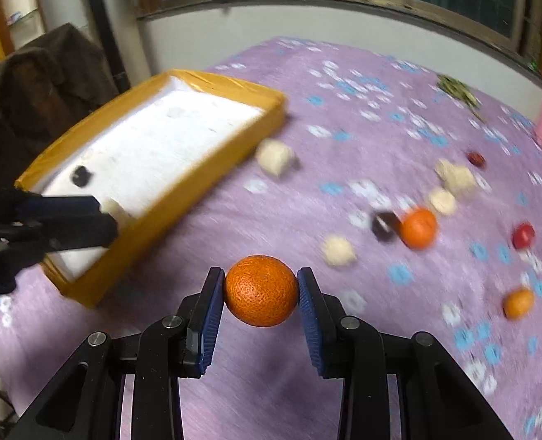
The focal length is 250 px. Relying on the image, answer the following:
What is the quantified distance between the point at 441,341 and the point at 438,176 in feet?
0.586

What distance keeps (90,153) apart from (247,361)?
330 mm

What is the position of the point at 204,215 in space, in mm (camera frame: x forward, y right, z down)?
(221, -59, -4)

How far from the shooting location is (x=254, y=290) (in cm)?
9.9

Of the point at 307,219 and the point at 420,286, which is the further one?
the point at 307,219

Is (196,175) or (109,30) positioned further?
(109,30)

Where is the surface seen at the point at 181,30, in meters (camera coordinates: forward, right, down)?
(1.288, -0.593, -1.286)

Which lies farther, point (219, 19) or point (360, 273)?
point (219, 19)

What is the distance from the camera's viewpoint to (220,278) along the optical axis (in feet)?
0.350

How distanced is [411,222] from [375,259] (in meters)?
0.042

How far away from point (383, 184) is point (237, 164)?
14.9cm

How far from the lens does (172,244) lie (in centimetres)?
20.4

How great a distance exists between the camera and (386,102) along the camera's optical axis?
0.340 m

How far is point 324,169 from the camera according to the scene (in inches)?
9.80

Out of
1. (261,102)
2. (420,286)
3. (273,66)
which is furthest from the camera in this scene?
(273,66)

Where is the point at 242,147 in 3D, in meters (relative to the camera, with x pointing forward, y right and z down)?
(0.245, -0.028, -0.073)

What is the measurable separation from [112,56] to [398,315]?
192.8cm

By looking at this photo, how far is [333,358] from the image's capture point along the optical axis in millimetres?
67

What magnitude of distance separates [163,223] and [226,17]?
1513 mm

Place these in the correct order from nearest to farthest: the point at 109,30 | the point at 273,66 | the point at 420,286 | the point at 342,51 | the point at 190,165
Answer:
the point at 420,286 < the point at 190,165 < the point at 273,66 < the point at 342,51 < the point at 109,30

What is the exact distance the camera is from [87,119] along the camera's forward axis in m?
0.268

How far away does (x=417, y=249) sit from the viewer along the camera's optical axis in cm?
18.8

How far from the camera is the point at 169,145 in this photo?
283 mm
